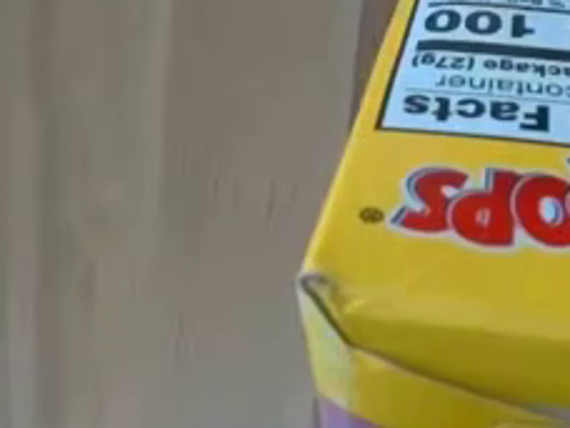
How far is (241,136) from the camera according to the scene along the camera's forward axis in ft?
0.654

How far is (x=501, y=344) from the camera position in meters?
0.045

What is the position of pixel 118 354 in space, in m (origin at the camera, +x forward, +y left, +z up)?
(0.210, 0.040, -0.035)

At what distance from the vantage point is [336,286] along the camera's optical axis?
48 mm

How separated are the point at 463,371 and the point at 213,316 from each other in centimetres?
16.2

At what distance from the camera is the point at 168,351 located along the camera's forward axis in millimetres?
208

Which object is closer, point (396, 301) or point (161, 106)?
point (396, 301)

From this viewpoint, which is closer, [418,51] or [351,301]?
[351,301]

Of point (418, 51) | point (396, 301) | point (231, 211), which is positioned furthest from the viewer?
point (231, 211)

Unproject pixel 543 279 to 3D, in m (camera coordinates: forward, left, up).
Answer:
(0.047, -0.016, -0.004)

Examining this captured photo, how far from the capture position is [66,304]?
211 mm

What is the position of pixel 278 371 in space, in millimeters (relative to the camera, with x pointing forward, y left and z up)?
(203, 1, -39)

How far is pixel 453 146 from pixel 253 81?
0.465ft

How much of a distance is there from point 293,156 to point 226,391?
61mm

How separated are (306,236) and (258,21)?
5.0 cm

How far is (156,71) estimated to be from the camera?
0.662 ft

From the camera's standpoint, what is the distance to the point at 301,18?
19.4 cm

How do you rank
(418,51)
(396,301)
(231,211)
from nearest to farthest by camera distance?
(396,301) → (418,51) → (231,211)

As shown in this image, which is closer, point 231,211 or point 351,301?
point 351,301

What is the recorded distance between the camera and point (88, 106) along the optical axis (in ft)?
0.674

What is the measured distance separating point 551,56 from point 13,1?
162 mm

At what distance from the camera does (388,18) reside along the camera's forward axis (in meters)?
0.191
